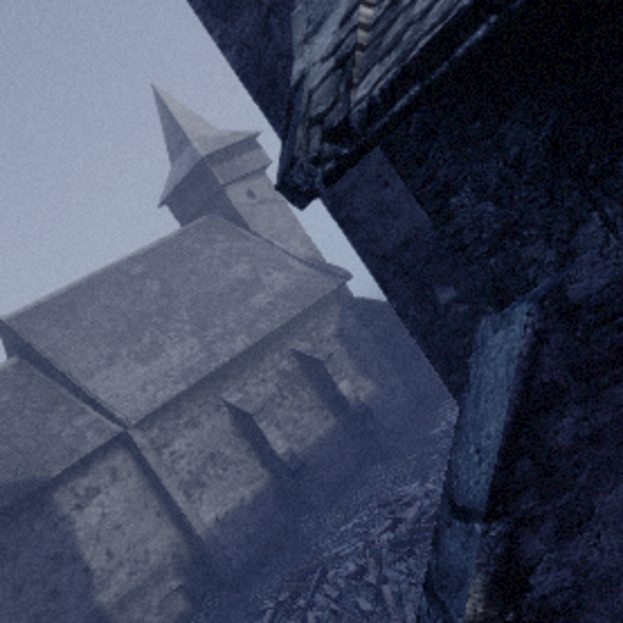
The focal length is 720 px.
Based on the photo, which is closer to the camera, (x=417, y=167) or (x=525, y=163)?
(x=525, y=163)

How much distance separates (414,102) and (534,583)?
1.98 m

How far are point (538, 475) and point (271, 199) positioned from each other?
34.1m

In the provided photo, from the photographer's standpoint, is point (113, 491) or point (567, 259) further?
point (113, 491)

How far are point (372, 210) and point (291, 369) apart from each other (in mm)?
23222

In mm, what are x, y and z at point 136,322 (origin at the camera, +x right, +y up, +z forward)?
(-7128, -503, 28344)

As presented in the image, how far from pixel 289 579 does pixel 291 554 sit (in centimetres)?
462

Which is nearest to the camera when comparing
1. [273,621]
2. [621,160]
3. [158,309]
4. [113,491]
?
[621,160]

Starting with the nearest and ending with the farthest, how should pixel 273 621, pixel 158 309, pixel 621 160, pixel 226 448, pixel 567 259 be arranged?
1. pixel 621 160
2. pixel 567 259
3. pixel 273 621
4. pixel 226 448
5. pixel 158 309

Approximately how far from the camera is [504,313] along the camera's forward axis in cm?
347

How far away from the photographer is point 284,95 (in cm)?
682

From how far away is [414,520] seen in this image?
19.8 metres

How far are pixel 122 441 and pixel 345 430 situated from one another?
31.9 ft

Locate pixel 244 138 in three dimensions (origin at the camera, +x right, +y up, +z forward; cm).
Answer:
(-357, 808, 3610)

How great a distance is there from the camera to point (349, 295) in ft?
110

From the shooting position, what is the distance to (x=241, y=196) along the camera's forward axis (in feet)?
116

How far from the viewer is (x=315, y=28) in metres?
3.39

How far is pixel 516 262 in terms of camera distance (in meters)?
3.44

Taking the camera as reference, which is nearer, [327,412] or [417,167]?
[417,167]

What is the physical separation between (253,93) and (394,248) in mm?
1947

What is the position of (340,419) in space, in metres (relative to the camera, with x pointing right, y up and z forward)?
(0.99, -4.55, 30.01)

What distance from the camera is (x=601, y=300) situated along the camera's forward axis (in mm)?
3226

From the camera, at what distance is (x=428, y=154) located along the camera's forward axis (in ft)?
11.4
